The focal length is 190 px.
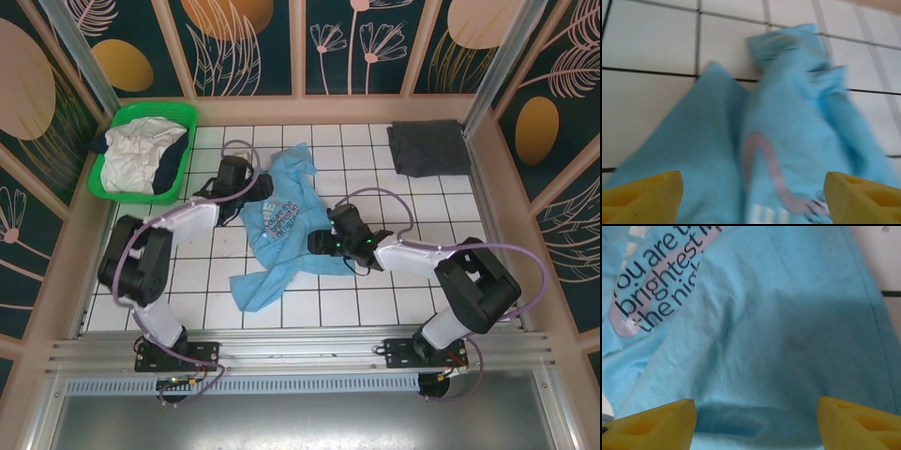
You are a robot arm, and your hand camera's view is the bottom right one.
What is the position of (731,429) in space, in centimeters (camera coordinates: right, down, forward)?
(-1.4, 6.4, 13.2)

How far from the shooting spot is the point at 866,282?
116 millimetres

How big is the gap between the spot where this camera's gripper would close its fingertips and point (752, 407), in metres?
0.040

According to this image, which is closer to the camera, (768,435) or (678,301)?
(768,435)

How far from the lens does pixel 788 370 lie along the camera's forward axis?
12.6cm

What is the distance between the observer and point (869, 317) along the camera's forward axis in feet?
0.368

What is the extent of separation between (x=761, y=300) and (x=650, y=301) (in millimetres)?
100

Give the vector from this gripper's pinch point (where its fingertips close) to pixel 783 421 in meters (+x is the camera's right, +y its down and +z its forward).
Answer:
(0.019, 0.020, 0.029)

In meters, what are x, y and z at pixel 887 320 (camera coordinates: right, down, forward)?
(0.081, -0.011, 0.108)

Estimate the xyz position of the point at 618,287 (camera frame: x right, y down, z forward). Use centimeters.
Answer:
(-11.9, -4.7, 16.2)

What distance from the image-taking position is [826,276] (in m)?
0.125

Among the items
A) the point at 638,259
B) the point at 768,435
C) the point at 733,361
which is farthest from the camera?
the point at 638,259

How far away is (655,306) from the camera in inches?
6.45

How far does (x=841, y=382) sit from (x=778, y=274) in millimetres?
86

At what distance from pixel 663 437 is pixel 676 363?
0.086 m

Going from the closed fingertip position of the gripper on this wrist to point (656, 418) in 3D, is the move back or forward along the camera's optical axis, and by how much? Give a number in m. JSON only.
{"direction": "back", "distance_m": 0.022}

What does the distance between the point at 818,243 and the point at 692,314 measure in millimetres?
106

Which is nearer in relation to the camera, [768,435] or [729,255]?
[768,435]

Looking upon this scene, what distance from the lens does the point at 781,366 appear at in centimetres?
12.8

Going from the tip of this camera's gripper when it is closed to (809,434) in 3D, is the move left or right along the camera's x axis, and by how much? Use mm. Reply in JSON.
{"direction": "right", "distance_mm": 34}

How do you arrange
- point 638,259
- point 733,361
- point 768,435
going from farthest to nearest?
1. point 638,259
2. point 733,361
3. point 768,435

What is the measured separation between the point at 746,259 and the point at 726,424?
125 mm

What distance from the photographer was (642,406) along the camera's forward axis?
145 mm

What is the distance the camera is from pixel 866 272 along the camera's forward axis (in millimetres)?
116

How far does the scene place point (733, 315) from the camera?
0.143m

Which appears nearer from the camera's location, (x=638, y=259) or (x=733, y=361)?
(x=733, y=361)

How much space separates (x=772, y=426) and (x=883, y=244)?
0.136 metres
